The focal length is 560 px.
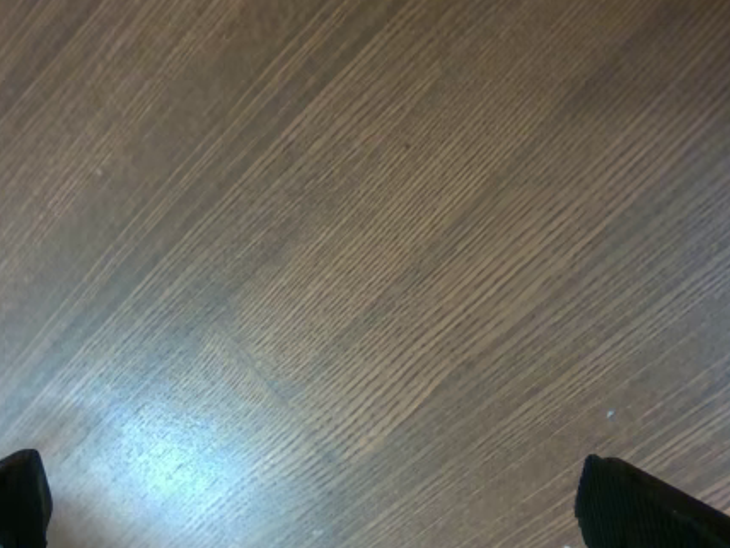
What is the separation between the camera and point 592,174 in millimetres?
250

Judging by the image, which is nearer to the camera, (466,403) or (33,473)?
(33,473)

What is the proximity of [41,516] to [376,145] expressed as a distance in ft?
0.70

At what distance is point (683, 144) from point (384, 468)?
0.20 metres

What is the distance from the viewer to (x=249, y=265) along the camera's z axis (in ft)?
0.92

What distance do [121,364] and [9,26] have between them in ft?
0.66

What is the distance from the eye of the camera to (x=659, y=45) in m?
0.24

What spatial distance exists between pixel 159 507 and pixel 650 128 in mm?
310

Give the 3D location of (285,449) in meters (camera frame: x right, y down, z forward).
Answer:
(-0.041, 0.091, 0.284)

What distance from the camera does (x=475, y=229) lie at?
0.853ft

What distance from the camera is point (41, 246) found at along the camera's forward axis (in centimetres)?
30.3

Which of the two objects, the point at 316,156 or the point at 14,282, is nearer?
the point at 316,156

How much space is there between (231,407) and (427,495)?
0.11m

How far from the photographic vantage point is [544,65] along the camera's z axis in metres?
0.25

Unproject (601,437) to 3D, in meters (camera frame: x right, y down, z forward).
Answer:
(0.106, 0.074, 0.256)

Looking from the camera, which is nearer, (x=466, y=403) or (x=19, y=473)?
(x=19, y=473)

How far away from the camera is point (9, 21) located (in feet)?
0.97

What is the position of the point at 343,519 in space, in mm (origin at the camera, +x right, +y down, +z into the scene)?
(-11, 125, 281)

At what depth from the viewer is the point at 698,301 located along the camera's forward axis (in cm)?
24.6

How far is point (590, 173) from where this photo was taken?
0.25 m

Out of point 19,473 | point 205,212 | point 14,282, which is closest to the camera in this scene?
point 19,473

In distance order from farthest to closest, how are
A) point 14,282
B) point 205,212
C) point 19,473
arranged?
point 14,282 → point 205,212 → point 19,473

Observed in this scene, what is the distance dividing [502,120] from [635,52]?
60mm
